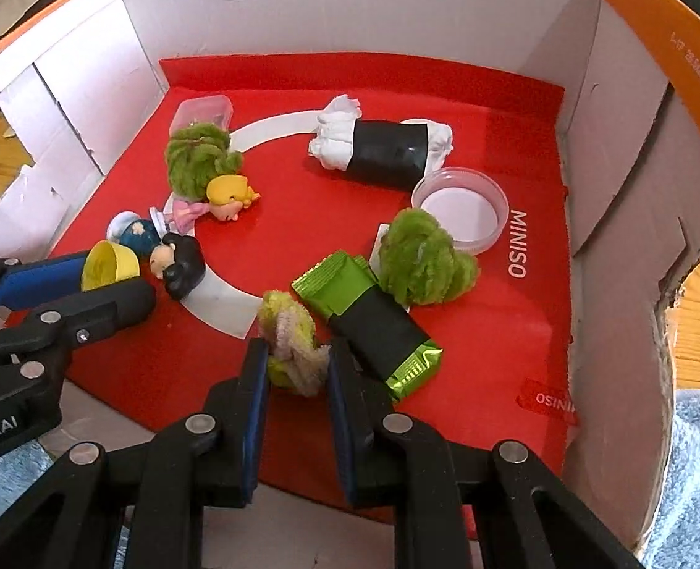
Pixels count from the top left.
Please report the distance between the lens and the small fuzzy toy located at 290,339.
11.3 cm
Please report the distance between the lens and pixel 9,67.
10.7 cm
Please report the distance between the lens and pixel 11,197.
13.8 cm
